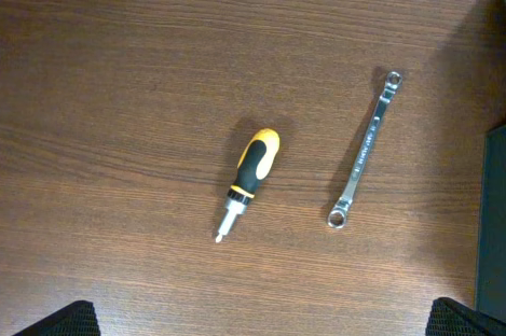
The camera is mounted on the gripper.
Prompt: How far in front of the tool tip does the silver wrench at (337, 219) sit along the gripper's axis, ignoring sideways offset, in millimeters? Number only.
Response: 233

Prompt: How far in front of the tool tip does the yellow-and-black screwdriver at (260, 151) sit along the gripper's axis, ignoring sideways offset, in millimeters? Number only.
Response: 239

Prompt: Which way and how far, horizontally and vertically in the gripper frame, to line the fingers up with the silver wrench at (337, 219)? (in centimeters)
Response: right: 7.2 / down: 10.4

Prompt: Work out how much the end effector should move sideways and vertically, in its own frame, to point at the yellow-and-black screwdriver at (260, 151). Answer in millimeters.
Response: left: 4 / down: 35

